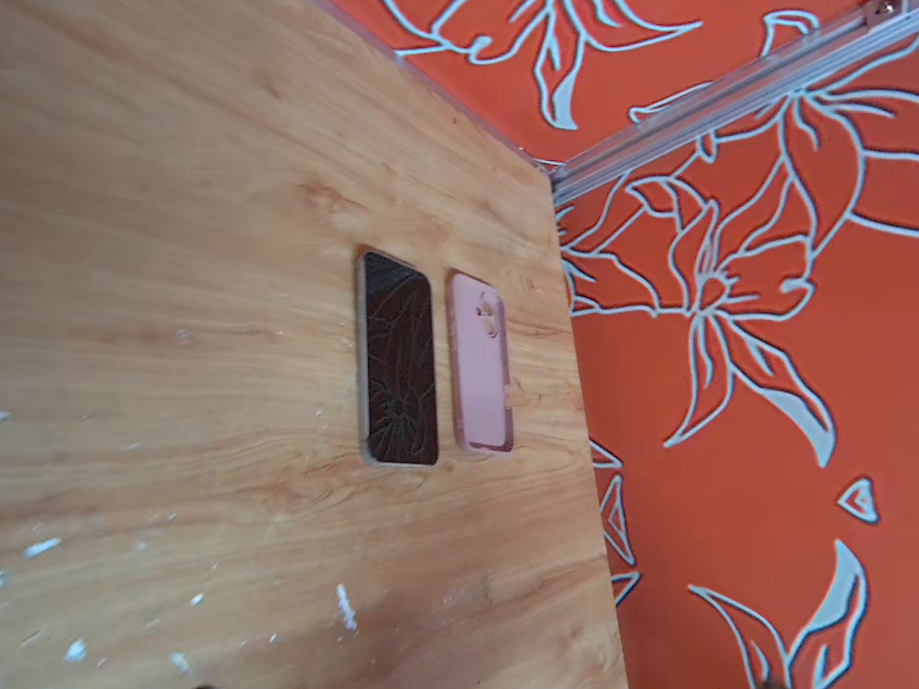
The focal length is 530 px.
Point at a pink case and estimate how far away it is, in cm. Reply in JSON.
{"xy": [475, 306], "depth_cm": 49.4}
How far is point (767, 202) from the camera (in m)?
0.600
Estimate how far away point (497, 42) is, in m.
0.505
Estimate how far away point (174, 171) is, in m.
0.290
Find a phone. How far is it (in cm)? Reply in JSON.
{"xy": [397, 352], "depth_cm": 39.5}
